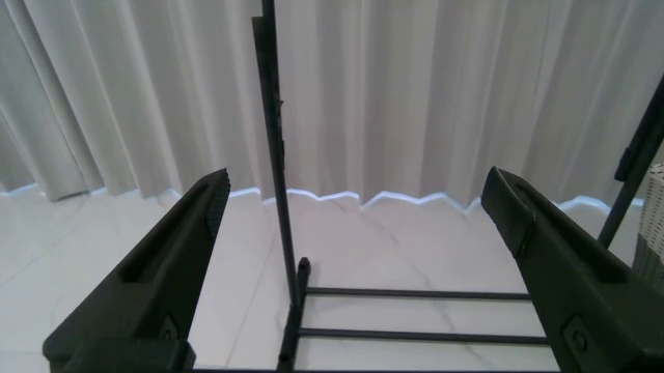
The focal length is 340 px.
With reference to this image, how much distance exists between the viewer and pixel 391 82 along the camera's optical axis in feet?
4.000

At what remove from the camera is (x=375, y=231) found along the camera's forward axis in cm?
125.0

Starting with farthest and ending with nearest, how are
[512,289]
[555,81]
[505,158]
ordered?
[505,158] > [555,81] > [512,289]

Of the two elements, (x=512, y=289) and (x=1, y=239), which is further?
(x=1, y=239)

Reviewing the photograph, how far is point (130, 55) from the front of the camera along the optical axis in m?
1.221

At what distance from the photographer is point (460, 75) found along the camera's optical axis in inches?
46.63

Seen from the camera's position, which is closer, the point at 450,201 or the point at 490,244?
the point at 490,244

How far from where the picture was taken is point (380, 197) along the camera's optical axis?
1.435 metres

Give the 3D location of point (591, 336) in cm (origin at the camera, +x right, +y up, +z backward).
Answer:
(10.1, -5.7, -12.9)

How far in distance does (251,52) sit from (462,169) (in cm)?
90.6

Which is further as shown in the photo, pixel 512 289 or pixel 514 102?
pixel 514 102

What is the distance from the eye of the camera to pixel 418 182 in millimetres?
1378

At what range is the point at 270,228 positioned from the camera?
1.274m

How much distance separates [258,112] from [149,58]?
0.430 metres

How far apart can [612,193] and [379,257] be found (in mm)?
984

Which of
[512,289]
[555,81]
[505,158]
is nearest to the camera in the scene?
[512,289]

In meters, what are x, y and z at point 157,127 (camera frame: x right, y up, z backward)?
(-0.700, 0.247, -1.342)

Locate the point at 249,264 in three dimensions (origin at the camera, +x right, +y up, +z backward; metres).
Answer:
(-0.269, -0.250, -1.107)

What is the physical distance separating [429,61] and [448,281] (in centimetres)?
73.1

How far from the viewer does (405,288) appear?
101.0 cm

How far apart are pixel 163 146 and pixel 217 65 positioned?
42.2 cm

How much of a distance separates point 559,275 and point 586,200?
1.539 meters

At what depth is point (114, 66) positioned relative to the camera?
4.044 feet
